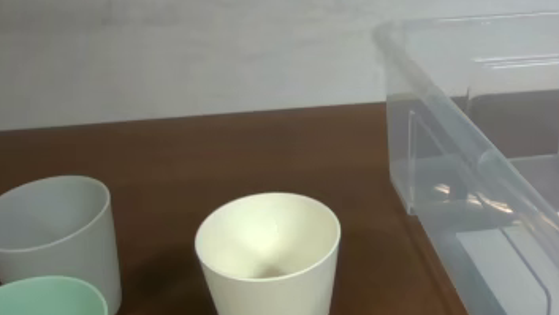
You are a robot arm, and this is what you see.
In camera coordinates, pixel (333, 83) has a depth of 0.622 m.
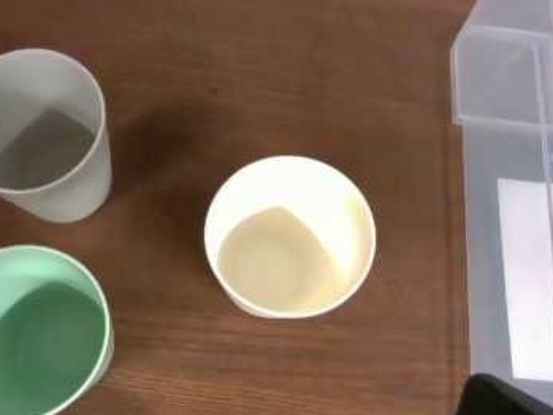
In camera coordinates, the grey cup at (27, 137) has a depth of 0.298 m.
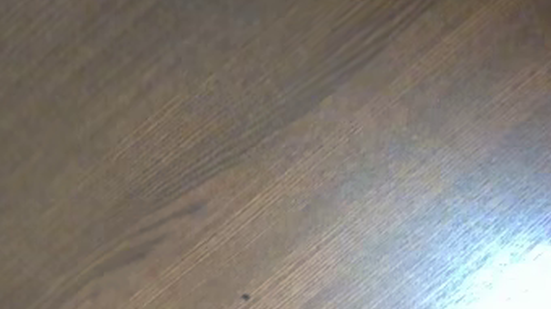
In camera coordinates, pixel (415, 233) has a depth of 0.379 m.
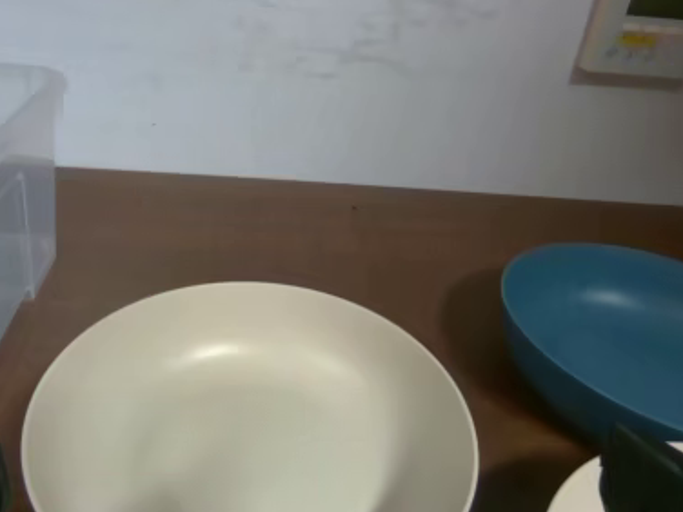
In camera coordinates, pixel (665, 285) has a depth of 0.458 m.
